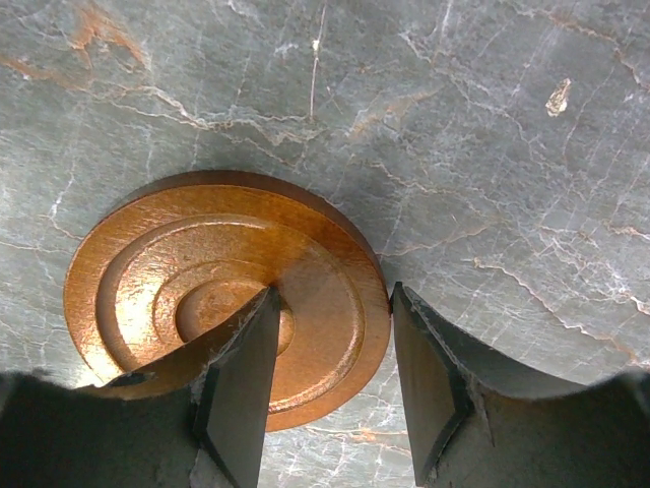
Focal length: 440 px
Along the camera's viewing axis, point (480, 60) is 0.119 metres out.
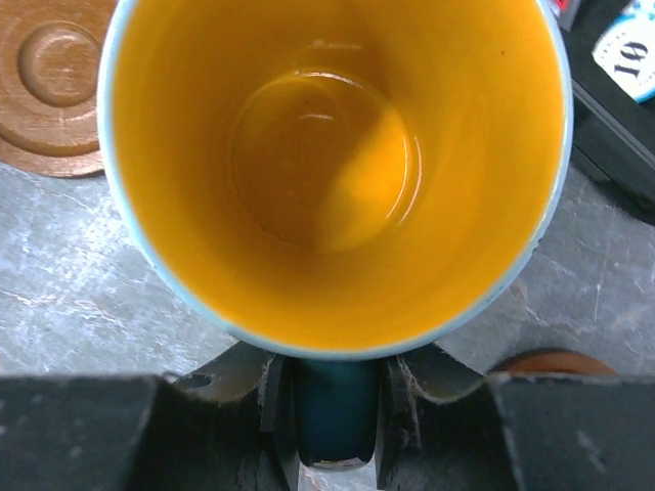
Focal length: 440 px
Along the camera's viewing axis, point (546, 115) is 0.081 metres out.
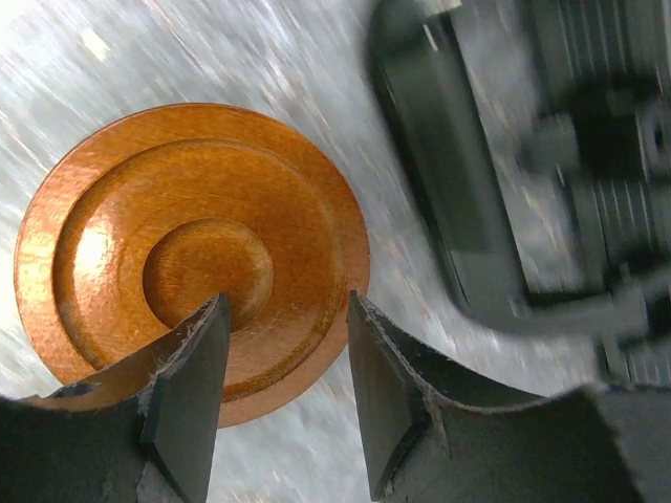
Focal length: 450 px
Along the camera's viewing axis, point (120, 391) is 0.069 metres out.
